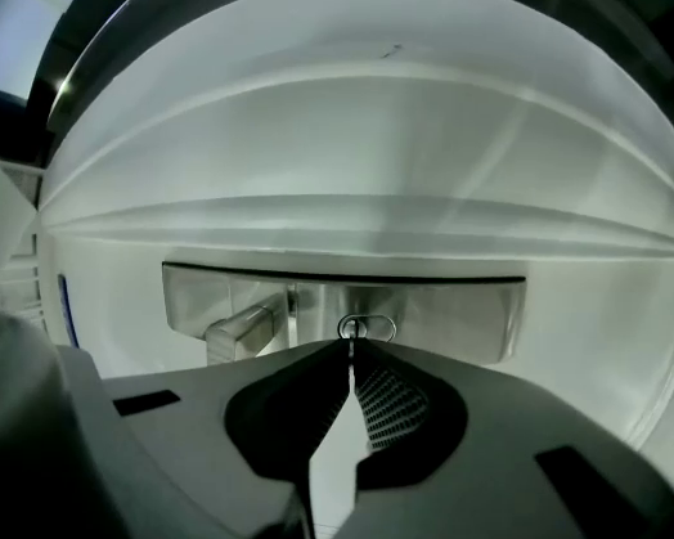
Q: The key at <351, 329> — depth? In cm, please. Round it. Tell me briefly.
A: The depth is 13 centimetres.
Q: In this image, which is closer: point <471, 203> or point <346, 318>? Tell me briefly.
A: Point <471, 203>.
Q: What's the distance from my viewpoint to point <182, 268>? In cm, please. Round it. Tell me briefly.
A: It's 15 centimetres away.
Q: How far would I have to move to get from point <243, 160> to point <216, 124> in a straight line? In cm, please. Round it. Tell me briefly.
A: Estimated: 3 centimetres.
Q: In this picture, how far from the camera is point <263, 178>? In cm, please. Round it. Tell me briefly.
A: Close to 10 centimetres.
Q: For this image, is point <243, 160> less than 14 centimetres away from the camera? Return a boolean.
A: true
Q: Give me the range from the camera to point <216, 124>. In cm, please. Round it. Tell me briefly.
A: About 9 centimetres.
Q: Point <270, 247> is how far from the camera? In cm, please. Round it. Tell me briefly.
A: About 11 centimetres.
